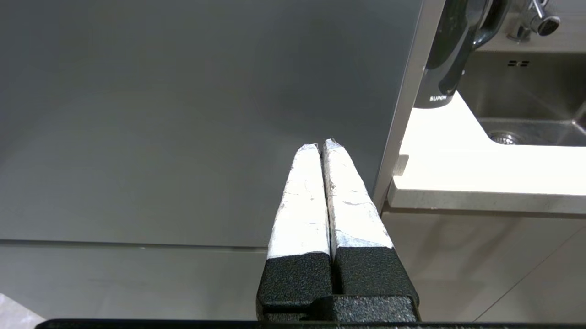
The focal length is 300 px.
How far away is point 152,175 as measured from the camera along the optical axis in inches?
12.28

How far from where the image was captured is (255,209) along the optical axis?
13.53 inches

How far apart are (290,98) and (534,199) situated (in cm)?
37.5

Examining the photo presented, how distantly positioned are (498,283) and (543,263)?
0.094m

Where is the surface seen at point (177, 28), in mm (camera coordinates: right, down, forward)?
(-86, -106, 219)

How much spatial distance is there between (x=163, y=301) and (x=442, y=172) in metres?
0.489

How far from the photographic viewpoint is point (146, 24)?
0.713ft

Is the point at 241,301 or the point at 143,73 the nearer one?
the point at 143,73

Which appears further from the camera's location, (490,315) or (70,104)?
(490,315)

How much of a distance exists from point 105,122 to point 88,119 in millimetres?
15

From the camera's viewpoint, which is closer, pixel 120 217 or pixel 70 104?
pixel 70 104

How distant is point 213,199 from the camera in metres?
0.334

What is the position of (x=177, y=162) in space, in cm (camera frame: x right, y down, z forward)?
(-11.7, -0.8, 30.1)

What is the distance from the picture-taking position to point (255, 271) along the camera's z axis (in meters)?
0.433

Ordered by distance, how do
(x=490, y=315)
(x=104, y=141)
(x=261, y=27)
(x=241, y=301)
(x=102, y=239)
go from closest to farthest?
(x=261, y=27)
(x=104, y=141)
(x=102, y=239)
(x=241, y=301)
(x=490, y=315)

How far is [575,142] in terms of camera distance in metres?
0.800

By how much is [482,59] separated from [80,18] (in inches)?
33.37

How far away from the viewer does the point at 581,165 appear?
0.425 meters

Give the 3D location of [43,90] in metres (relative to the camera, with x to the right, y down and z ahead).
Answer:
(-0.213, -0.069, 0.252)

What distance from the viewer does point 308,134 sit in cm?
27.9

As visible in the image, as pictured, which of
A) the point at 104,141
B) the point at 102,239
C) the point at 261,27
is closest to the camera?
the point at 261,27

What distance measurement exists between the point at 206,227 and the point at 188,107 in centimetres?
16.6

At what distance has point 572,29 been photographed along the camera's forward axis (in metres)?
0.760
